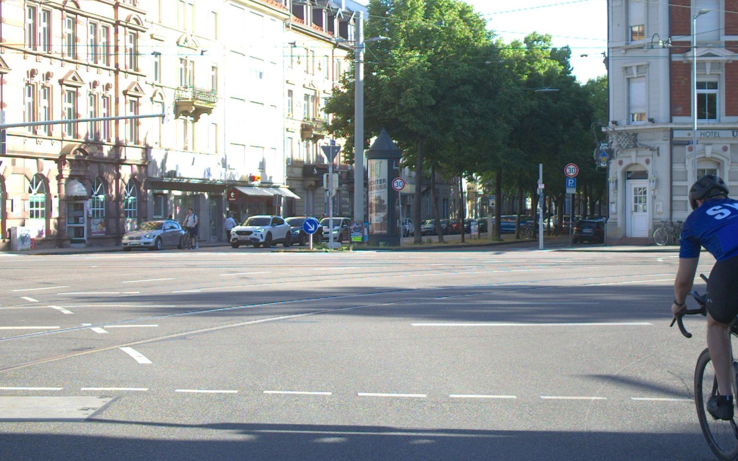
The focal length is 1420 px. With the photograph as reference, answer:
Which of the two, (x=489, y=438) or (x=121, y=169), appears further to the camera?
(x=121, y=169)

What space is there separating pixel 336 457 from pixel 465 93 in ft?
200

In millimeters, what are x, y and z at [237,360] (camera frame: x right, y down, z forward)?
(-1209, 1190, 13090)

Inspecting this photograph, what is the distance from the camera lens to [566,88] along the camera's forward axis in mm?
79052

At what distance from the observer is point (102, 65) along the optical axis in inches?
2782

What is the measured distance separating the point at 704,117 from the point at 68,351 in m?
47.2

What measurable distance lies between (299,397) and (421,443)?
2038mm

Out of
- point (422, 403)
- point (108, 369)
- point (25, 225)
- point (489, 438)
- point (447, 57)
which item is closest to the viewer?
point (489, 438)

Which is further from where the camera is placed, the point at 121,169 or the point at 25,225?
the point at 121,169

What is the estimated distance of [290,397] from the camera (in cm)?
1072

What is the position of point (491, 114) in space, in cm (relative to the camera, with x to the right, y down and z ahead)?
(593, -557, 6893)

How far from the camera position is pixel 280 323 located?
16.9 m

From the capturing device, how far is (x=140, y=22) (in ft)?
243

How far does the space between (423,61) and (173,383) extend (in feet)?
182

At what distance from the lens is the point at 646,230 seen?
59.3 meters

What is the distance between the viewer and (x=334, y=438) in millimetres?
8923

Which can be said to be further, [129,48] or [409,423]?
[129,48]

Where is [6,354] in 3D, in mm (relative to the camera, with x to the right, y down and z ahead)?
(-3401, 1157, 13291)

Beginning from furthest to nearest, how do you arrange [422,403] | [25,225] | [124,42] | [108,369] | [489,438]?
[124,42]
[25,225]
[108,369]
[422,403]
[489,438]

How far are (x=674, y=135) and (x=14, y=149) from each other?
26959mm

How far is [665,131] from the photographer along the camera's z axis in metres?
58.0

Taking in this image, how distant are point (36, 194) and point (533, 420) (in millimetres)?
56374

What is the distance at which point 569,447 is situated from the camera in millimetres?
8851
